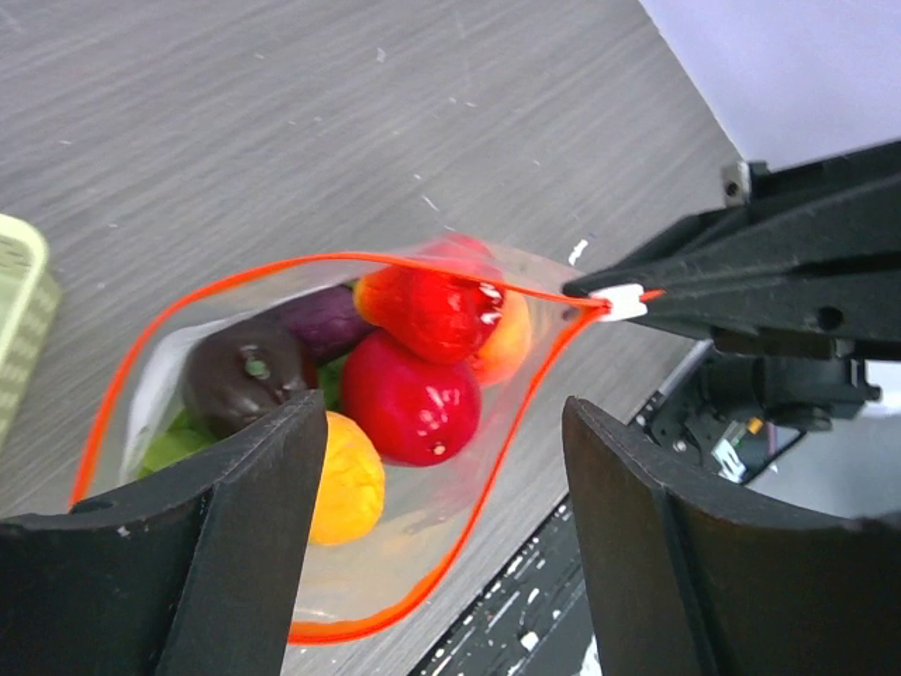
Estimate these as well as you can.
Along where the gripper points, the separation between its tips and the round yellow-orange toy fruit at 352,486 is 0.8 inches.
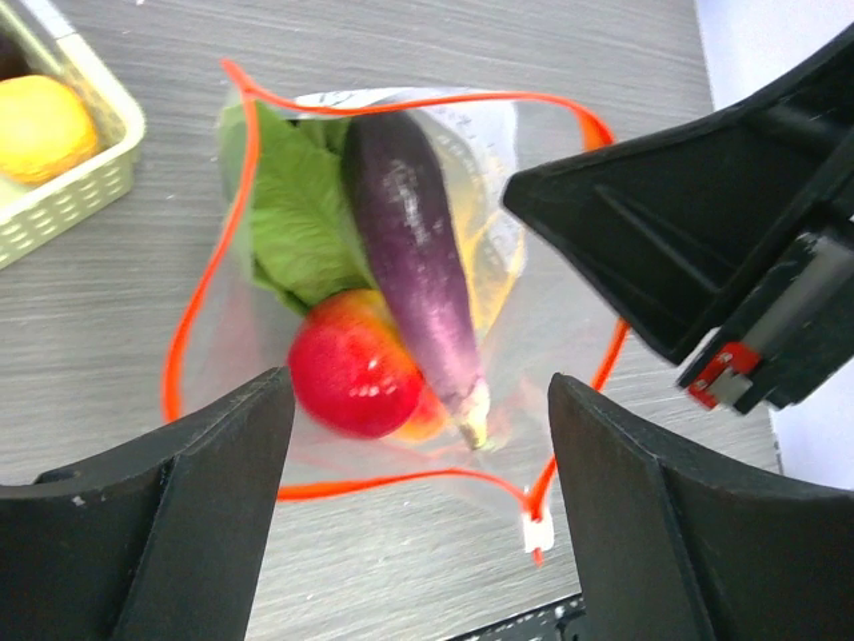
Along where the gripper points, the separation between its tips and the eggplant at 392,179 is 4.0 inches.
